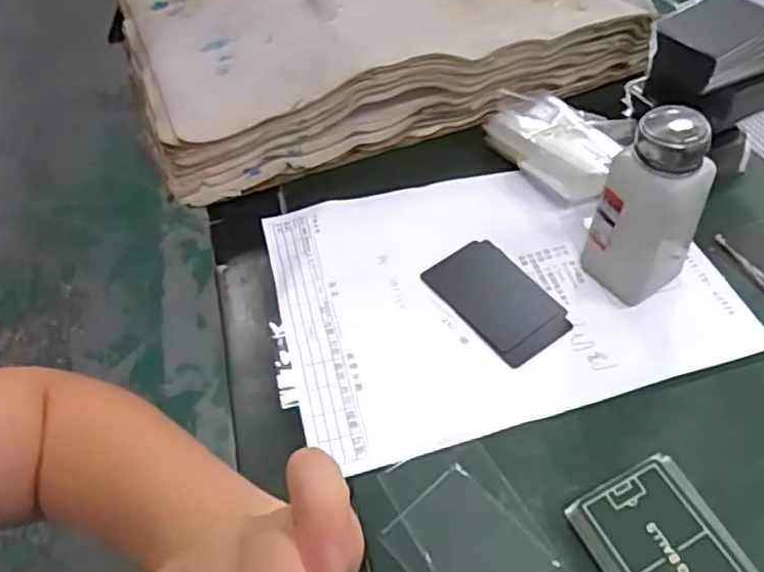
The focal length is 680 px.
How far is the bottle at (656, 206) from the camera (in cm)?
43.1
